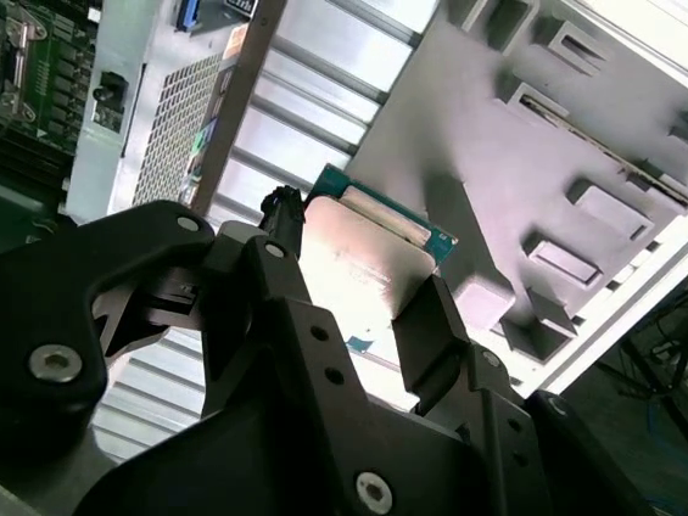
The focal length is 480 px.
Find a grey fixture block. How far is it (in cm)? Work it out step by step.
Location: (598, 203)
Endpoints: (573, 187), (645, 233)
Span in pixels = sqrt((645 - 573)^2 + (233 - 187)^2) = 85 px
Actual span ≈ 6.0 cm
Distance = focal length * actual span / span in pixels = 480 * 6.0 / 85 = 33.9 cm
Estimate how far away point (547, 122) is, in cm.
28.9
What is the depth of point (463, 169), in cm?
33.2
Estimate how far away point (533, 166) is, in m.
0.327
